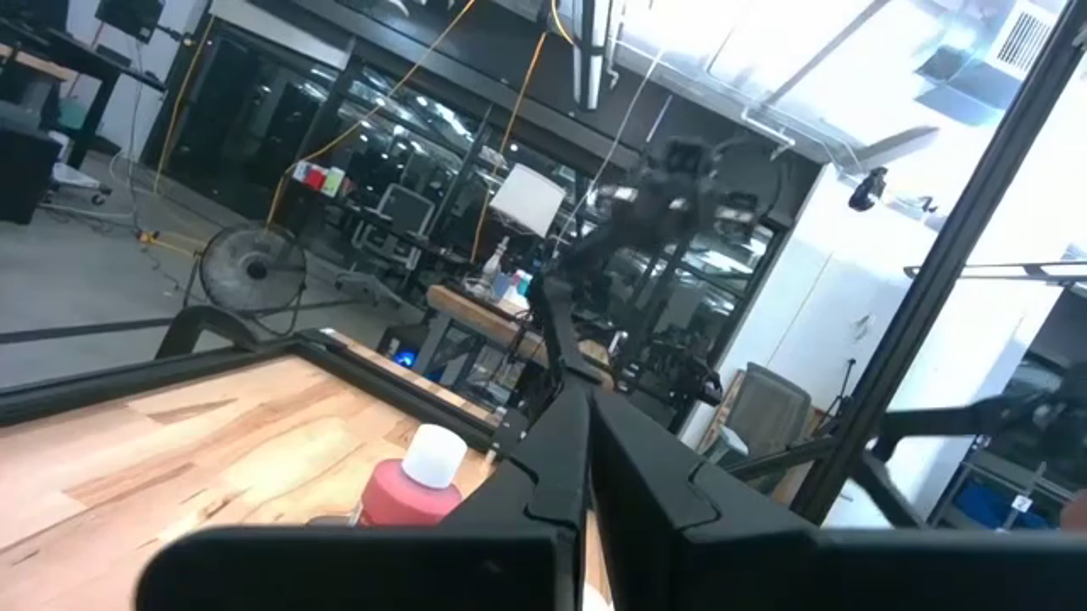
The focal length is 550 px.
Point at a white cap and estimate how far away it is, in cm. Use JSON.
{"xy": [439, 448], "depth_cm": 27.1}
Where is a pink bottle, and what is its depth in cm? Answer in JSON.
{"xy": [410, 493], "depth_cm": 26.1}
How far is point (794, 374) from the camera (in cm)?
365.3
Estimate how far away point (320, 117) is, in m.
3.979
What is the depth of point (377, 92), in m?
3.947
